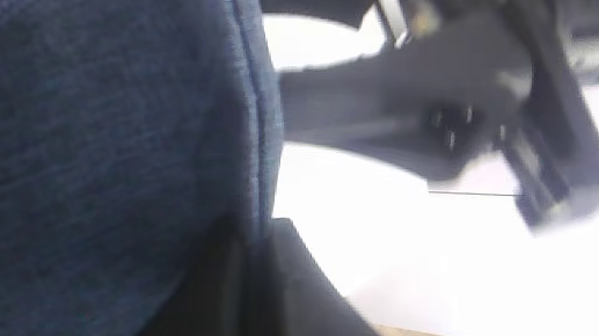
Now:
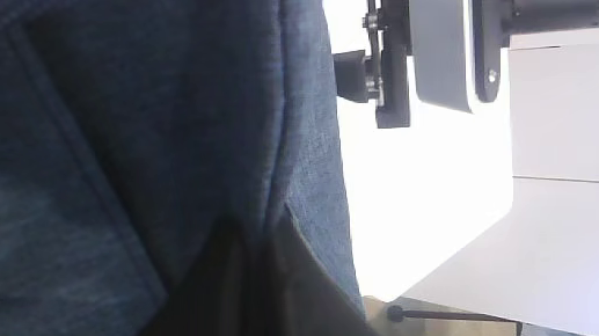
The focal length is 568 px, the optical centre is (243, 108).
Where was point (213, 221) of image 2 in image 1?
on the gripper
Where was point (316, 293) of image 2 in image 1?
on the gripper
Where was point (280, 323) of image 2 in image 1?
on the gripper
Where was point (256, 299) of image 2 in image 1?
on the gripper
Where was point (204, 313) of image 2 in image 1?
on the gripper
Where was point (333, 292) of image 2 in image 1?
on the gripper
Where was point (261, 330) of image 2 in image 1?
on the gripper
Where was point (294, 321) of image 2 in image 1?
on the gripper
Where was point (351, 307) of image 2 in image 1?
on the gripper
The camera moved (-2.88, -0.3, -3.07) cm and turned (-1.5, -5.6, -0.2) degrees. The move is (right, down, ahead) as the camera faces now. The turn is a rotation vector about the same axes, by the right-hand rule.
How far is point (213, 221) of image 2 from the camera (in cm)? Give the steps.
Same point in image 1: it moves with the camera, so can't triangulate
Depth ≈ 11.3 cm
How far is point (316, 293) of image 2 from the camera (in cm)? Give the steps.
Same point in image 1: it moves with the camera, so can't triangulate
Depth ≈ 8.6 cm
